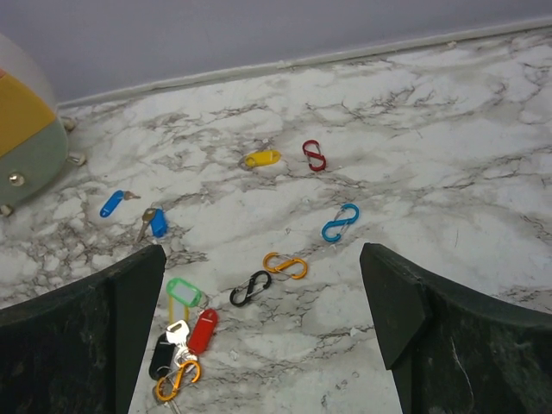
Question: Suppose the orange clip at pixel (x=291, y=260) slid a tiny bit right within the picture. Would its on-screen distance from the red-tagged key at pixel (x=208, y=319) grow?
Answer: Yes.

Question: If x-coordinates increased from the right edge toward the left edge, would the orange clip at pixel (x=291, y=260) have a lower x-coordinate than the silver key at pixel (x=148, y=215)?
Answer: Yes.

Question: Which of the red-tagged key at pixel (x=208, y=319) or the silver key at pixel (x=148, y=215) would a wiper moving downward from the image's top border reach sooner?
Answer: The silver key.

